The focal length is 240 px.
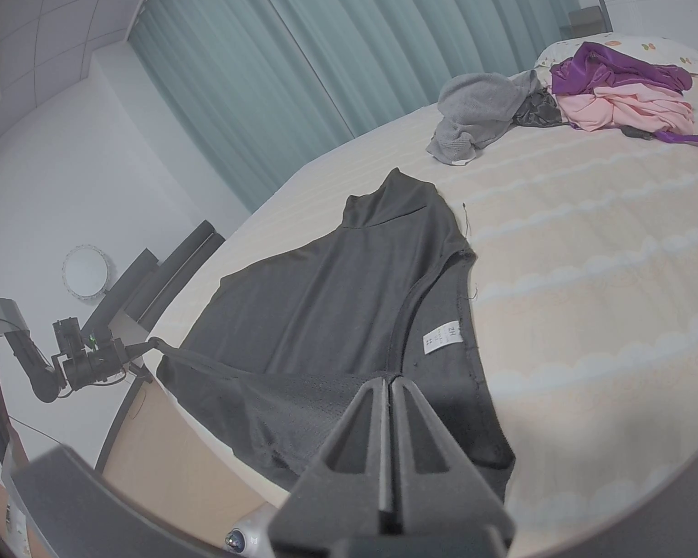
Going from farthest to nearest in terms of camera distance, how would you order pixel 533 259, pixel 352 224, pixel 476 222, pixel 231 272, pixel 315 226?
pixel 231 272, pixel 315 226, pixel 352 224, pixel 476 222, pixel 533 259

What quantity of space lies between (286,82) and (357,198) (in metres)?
1.675

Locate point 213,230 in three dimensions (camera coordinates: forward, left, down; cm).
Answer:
(231.2, 143.4, -48.5)

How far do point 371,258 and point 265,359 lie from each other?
180 mm

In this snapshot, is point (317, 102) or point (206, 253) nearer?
point (317, 102)

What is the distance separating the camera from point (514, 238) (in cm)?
19.0

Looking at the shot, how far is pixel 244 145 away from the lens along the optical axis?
1.957 metres

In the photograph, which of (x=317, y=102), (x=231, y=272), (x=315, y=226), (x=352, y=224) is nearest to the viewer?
(x=352, y=224)

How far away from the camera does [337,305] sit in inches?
10.65

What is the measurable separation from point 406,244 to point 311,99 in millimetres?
1747

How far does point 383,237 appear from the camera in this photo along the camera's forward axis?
12.21 inches

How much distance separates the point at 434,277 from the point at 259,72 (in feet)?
6.847

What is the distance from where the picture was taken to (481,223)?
0.229m

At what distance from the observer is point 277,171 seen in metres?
2.072

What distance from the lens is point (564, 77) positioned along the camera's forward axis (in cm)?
20.6

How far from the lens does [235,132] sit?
186.9cm

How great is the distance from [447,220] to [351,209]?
0.210 m

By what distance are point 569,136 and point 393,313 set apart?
1.264 feet

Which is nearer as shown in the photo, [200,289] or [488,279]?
[488,279]

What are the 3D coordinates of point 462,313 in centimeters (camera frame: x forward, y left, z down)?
(17.6, -9.0, 2.9)

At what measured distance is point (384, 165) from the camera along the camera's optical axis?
557mm

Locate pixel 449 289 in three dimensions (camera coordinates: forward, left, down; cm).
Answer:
(19.9, -8.9, 1.0)
